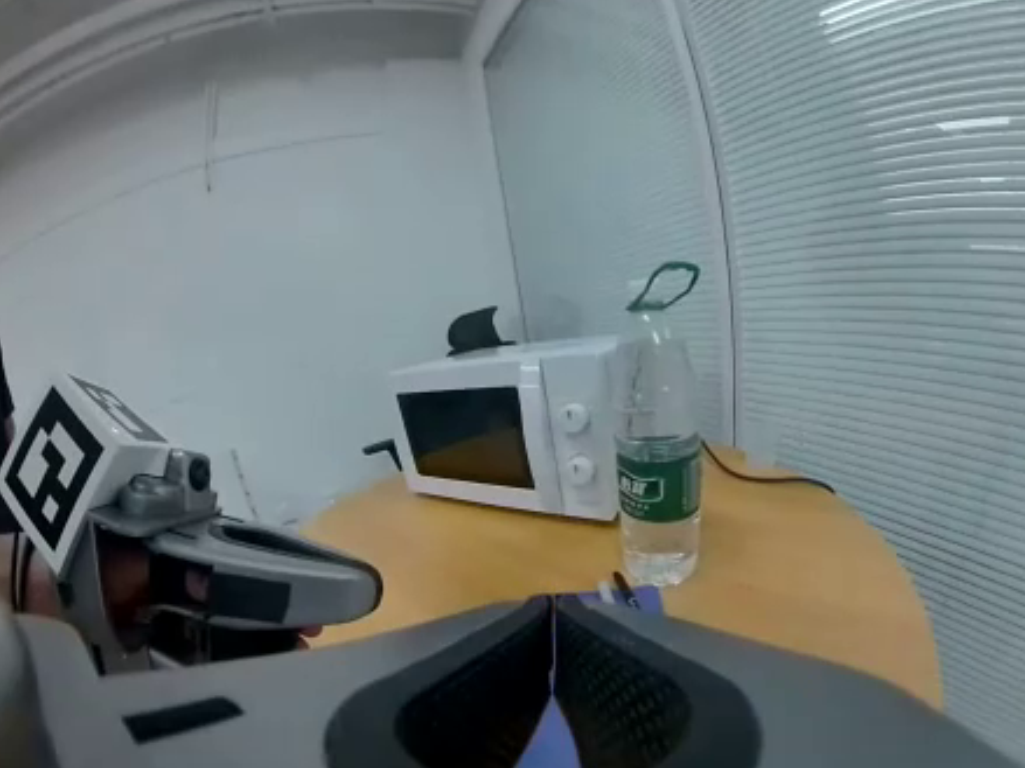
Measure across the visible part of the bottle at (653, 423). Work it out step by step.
Actual size ≈ 7.2 cm
Opposite edges: (617, 423), (694, 423)
Size in pixels = 694 - 617 = 77 px
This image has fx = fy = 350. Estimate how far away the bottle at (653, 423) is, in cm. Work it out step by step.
Distance from the camera = focal length × actual size / size in pixels = 350 × 7.2 / 77 = 32.7 cm
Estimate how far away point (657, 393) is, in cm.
30.6
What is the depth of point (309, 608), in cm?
12.8
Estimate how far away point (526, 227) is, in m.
1.37
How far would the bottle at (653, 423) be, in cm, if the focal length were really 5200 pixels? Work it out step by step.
Distance from the camera = focal length × actual size / size in pixels = 5200 × 7.2 / 77 = 486.2 cm
